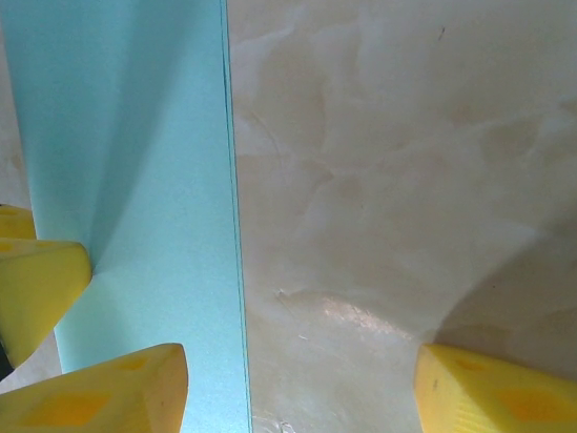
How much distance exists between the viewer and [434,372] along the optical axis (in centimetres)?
8.4

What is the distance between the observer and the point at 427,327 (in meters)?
0.09

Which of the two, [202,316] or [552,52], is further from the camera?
[202,316]

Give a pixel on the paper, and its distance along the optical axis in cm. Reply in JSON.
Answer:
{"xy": [132, 162], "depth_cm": 13.7}

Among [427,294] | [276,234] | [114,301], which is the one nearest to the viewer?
[427,294]

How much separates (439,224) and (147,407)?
0.07m

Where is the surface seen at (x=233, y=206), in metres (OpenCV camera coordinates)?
(-0.015, -0.003, 0.117)

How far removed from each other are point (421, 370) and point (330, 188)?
1.80 inches

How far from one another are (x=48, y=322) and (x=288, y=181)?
9.3 cm

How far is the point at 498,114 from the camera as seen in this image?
7.3 cm

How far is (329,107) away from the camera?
0.09 m

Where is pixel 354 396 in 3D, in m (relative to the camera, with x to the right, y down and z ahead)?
(0.017, 0.046, 0.107)

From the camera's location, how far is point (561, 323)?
7.4 centimetres

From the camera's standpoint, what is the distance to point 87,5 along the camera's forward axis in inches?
5.23

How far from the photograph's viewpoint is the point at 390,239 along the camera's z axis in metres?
0.09

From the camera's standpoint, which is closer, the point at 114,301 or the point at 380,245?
the point at 380,245

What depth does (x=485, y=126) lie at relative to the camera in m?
0.07

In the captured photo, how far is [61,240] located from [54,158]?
32mm
